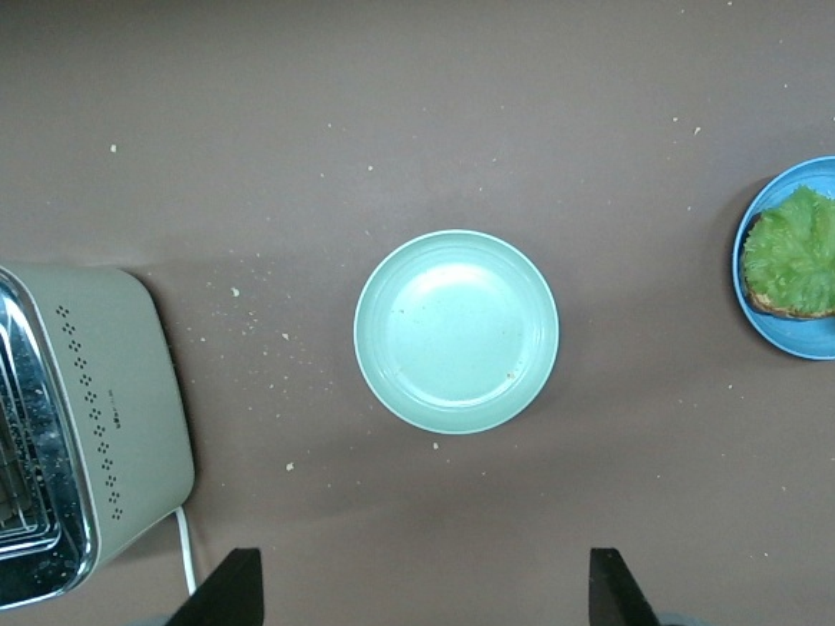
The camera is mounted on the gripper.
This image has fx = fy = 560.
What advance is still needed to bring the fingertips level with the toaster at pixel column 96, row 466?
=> 23.7 cm
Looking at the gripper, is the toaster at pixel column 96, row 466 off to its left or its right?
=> Left
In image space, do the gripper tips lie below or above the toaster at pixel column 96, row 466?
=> Below
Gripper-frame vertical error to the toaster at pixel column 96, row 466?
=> 4.4 cm down
